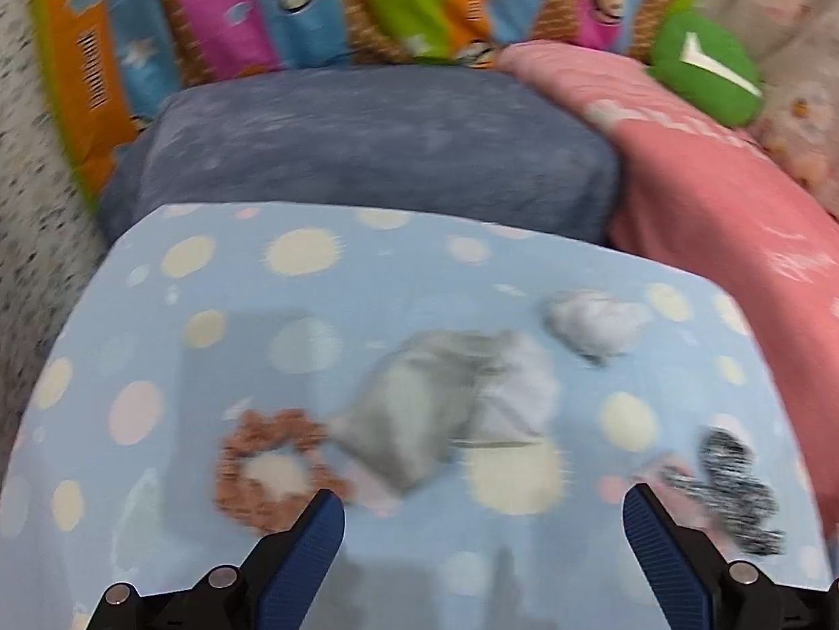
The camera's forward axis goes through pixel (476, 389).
<question>Suppose the camera sits at the origin with axes x forward, y right, z down. Where, in inches, is the small white crumpled tissue ball?</question>
<answer>(11.0, 3.0, -1.4)</answer>
<question>Please provide the camera-relative position of the crumpled grey wrapper as an (x, y, z) triple in inches, using the convention x forward, y right, z down.</question>
<answer>(8.5, -1.4, 0.6)</answer>
<question>Give the 3D coordinates of the black-and-white speckled fabric strip relative to the camera origin, in inches, with the axis convention x forward, y right, z down.</question>
<answer>(9.9, 7.2, 3.3)</answer>
